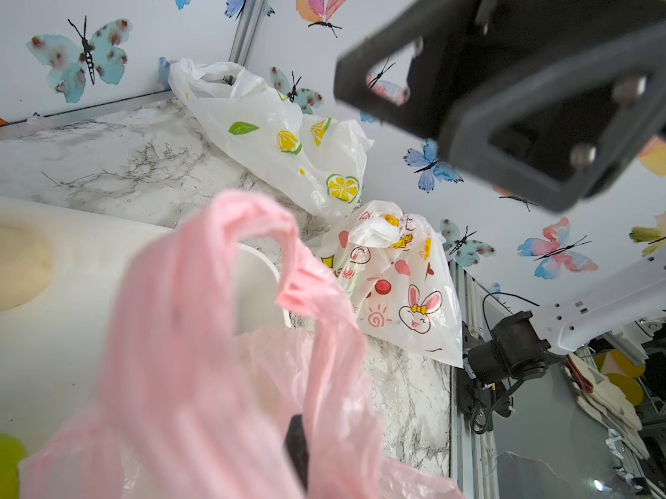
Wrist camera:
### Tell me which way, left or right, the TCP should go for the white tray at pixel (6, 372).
left

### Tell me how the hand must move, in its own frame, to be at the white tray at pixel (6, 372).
left: 24.7 cm / down: 9.6 cm / forward: 11.3 cm

